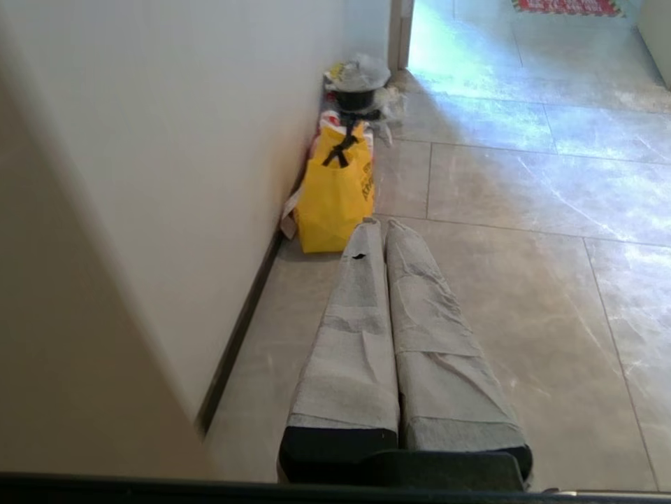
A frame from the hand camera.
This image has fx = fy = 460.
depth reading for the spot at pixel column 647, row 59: 82.4 inches
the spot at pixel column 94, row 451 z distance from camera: 9.8 inches
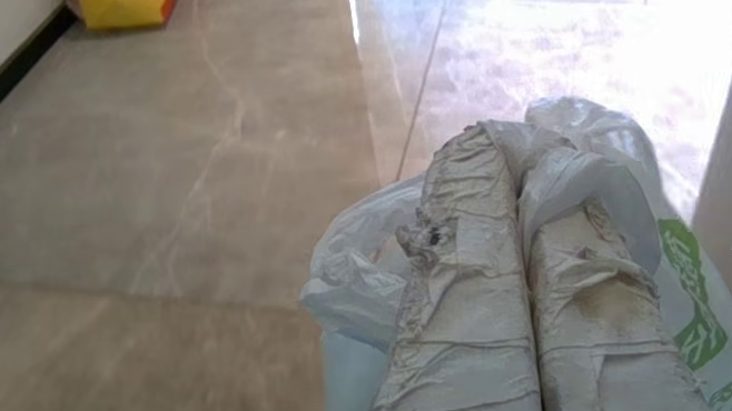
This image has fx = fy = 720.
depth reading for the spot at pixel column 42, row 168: 49.4 inches
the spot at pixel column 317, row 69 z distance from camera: 54.1 inches
